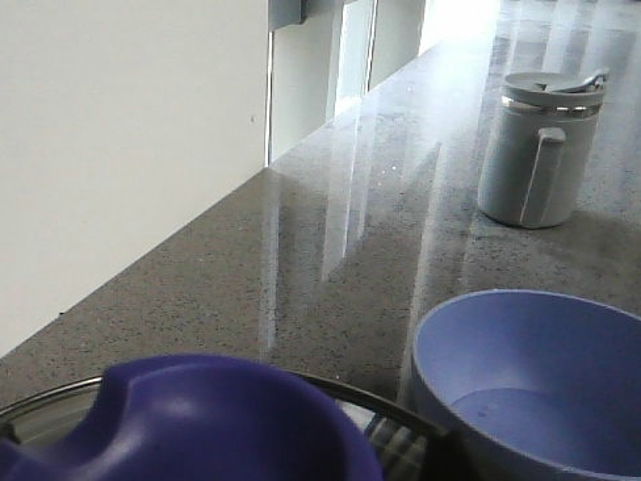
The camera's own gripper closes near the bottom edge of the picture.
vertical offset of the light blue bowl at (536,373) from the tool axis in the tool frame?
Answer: Go 11.5 cm down.
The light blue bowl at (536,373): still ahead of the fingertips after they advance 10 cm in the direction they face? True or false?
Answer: True.
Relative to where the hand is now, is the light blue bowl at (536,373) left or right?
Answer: Right, as far as I can tell.
